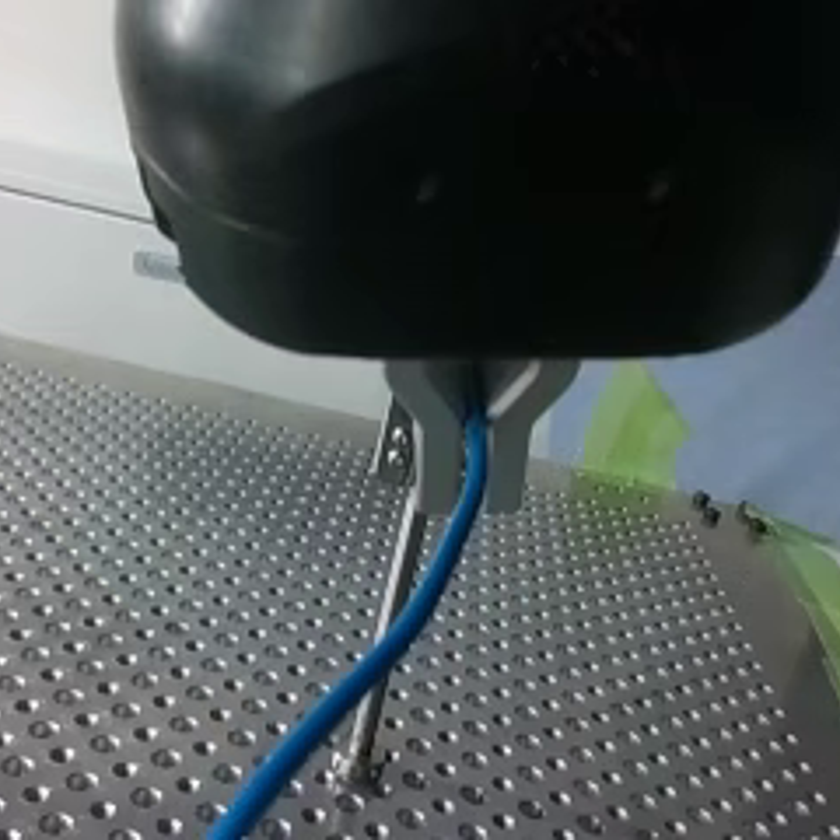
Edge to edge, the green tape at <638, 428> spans 6.6 cm.
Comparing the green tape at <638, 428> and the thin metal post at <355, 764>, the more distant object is the green tape.
